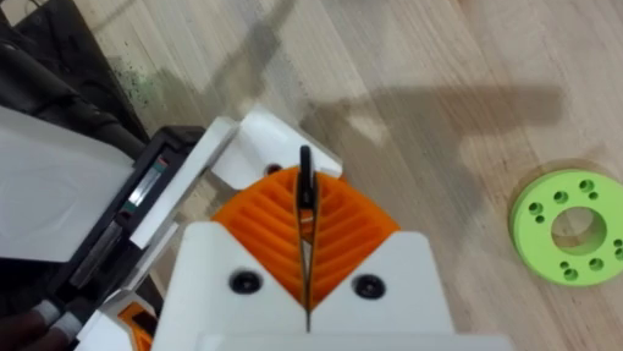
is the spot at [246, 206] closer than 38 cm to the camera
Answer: Yes.
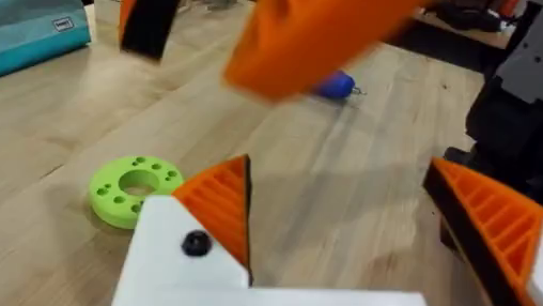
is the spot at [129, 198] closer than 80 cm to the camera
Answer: Yes.
